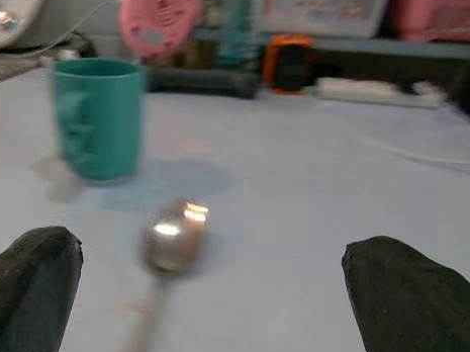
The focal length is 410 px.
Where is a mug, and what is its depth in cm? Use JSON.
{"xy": [96, 91], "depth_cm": 30.2}
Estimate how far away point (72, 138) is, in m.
0.32
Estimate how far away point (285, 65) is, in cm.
66.0
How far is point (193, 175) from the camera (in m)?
0.39
